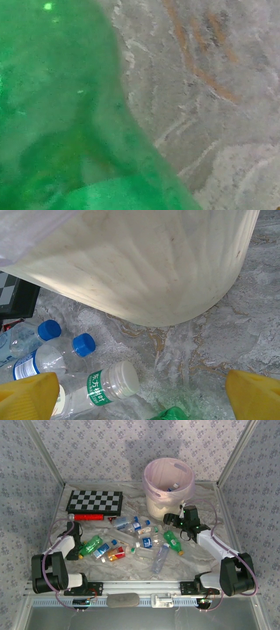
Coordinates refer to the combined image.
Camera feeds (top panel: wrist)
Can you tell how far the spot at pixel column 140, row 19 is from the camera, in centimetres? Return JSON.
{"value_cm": 10.1}
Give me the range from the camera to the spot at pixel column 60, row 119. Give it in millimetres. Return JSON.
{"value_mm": 90}
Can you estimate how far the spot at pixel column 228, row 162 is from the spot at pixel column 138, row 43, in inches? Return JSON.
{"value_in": 1.9}
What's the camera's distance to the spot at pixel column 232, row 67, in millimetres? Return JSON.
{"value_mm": 111}
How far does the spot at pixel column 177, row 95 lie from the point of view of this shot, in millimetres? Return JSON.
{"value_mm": 106}
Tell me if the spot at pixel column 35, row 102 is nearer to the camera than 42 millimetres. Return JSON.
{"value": false}
